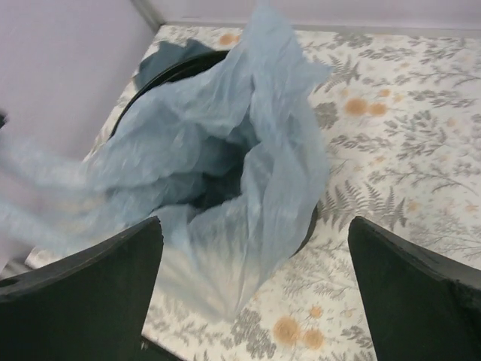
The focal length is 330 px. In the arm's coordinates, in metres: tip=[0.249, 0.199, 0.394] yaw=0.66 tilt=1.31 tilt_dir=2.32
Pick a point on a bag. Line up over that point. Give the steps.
Bag: at (210, 162)
Spot straight below the gripper: (341, 296)
Gap right in the image ≈ -0.121 m
Gap up in the image ≈ 0.142 m
Image right, in the arm's axes = (cos(yaw), sin(yaw)) = (cos(0.66), sin(0.66)) = (0.790, 0.613)
Image up, in the arm's axes = (-sin(yaw), cos(yaw)) = (-0.613, 0.790)
Move = gap right × image right + gap up × image up = -0.121 × (0.790, 0.613) + 0.142 × (-0.613, 0.790) = (-0.183, 0.038) m
Goal = tip + move = (0.249, 0.199) + (-0.183, 0.038) = (0.066, 0.237) m
Distance to move = √((-0.183)² + 0.038²) = 0.187 m
Lined up to begin with (within 0.02 m)? 0.187 ≥ 0.02, so no
